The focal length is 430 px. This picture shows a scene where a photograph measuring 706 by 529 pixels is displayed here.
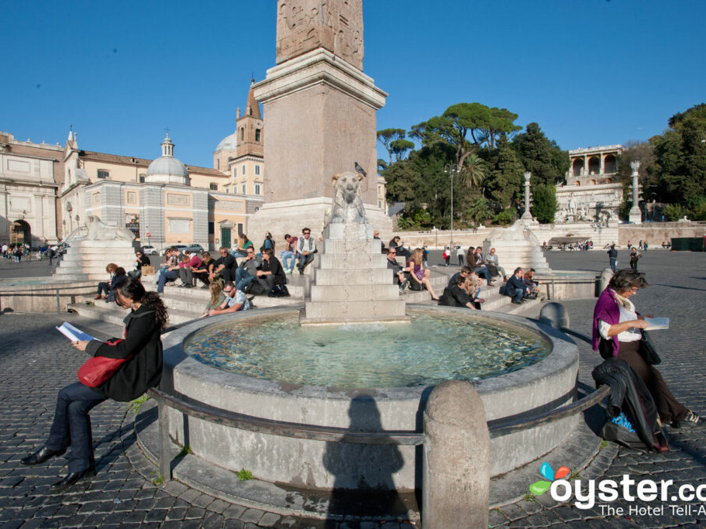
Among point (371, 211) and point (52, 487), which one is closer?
point (52, 487)

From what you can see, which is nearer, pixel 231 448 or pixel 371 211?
pixel 231 448

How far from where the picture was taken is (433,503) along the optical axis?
2.19 meters

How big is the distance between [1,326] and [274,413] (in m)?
8.79

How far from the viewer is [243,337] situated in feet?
17.3

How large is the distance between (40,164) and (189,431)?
226 ft

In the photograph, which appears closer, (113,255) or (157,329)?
(157,329)

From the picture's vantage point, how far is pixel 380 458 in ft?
8.57

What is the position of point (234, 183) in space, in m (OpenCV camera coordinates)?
(-18.83, -12.92, 69.15)

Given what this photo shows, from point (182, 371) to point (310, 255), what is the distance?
657cm

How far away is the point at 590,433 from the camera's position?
11.5 feet

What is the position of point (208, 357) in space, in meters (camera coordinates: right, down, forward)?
(-1.46, 0.94, 4.40)

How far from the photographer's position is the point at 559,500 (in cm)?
268

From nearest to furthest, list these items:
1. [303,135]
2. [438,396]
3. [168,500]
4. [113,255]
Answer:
[438,396] → [168,500] → [303,135] → [113,255]

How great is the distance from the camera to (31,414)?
4166mm

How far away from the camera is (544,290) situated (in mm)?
12655

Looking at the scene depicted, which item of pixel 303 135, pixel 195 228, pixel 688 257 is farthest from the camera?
pixel 195 228

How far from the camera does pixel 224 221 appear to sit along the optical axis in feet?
172

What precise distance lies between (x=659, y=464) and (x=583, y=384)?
5.64ft

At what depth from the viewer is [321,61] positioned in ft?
31.8

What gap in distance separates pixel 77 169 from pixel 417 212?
4448 centimetres

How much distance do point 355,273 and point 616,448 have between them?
144 inches

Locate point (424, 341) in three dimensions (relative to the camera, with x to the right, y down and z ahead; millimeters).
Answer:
(825, 897, 5032)
